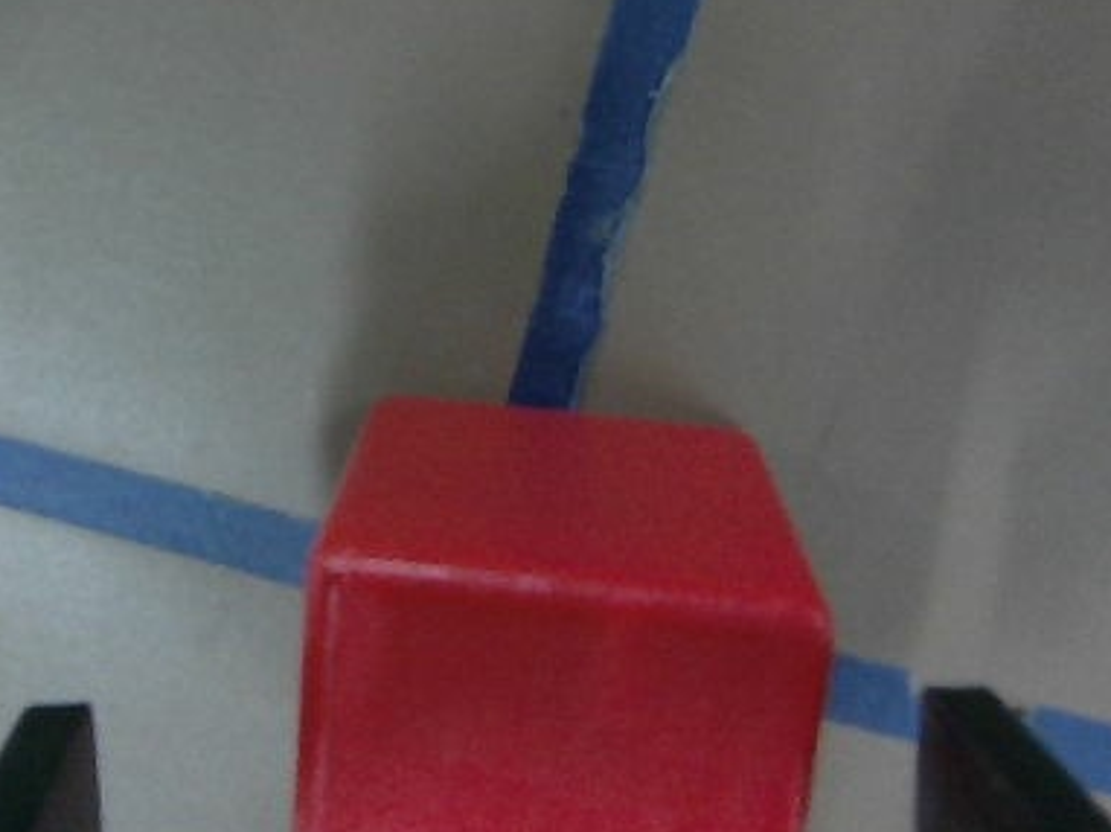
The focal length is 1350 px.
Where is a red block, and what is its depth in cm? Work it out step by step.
Pixel: (571, 658)
Edge pixels: (307, 665), (821, 693)
Size in pixels = √((821 − 307)² + (693 − 665)²) = 515 px
Physical size ≈ 4.9 cm
Distance = focal length × physical size / size in pixels = 1350 × 4.9 / 515 = 12.8 cm
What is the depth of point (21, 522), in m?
0.18
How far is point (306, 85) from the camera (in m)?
0.17
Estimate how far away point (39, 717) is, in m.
0.14
